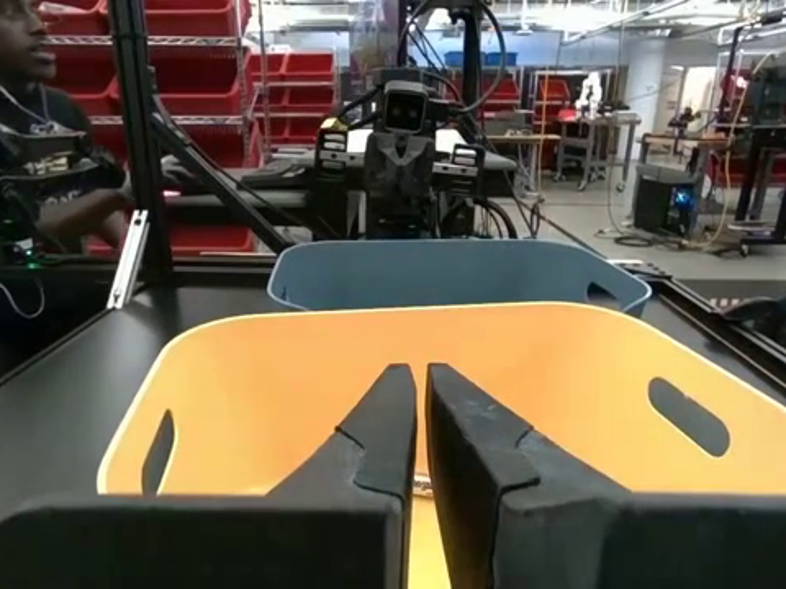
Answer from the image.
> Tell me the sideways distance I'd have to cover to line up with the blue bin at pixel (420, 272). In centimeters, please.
Right 4.5 cm.
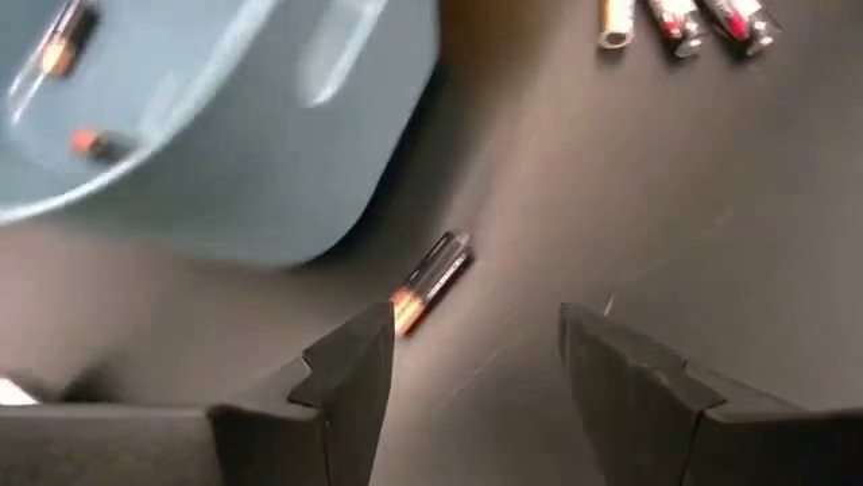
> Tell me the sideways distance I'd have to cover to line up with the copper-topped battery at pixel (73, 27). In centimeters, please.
Left 24.2 cm.
